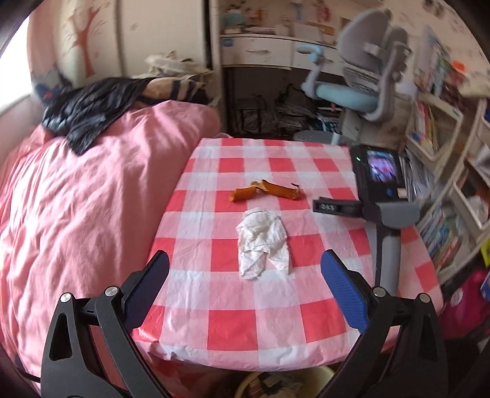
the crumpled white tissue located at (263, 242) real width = 73 millimetres.
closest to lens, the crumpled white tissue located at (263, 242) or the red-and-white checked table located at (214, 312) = The red-and-white checked table.
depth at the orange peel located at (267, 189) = 337 millimetres.
